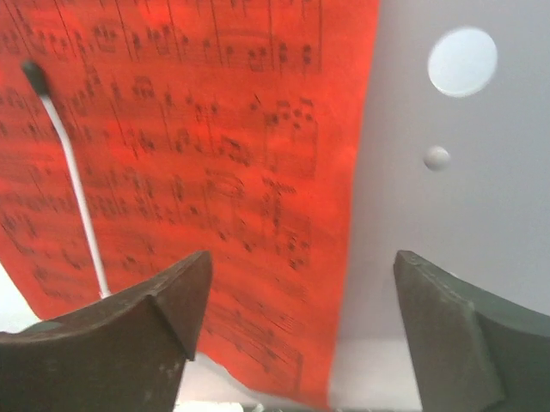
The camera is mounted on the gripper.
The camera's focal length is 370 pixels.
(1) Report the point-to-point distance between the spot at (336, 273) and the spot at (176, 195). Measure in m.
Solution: 0.076
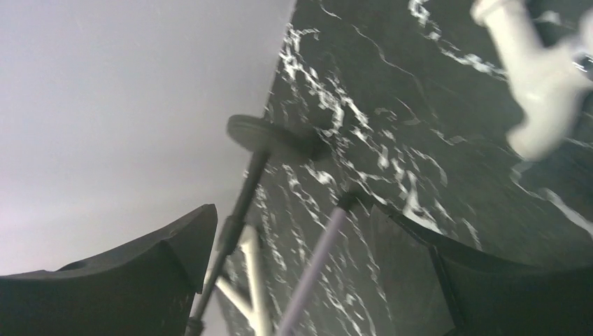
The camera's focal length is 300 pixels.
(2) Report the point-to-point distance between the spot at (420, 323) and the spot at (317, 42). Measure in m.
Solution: 0.324
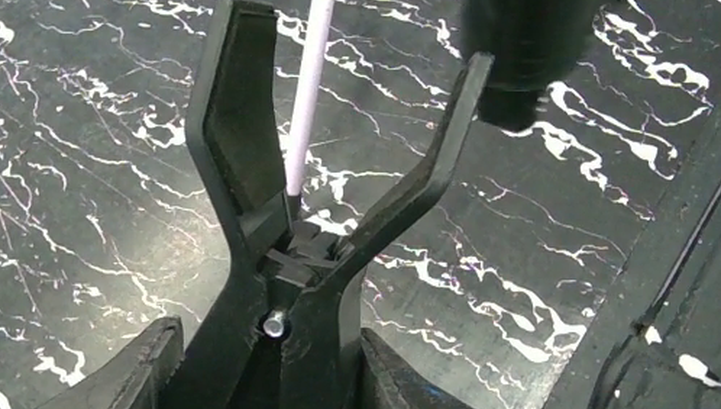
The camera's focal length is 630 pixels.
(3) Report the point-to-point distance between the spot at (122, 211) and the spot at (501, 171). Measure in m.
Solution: 0.275
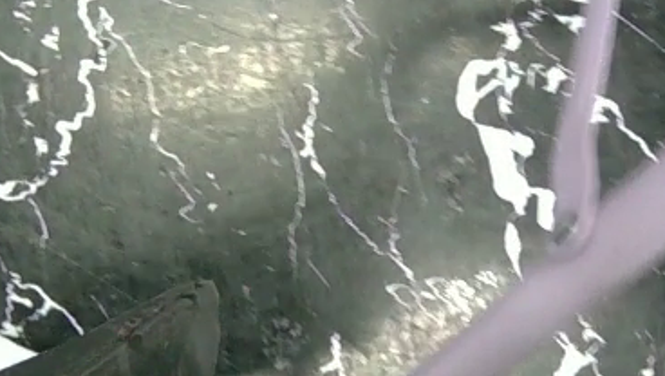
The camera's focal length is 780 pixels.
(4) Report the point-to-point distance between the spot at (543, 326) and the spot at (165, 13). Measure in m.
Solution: 0.150
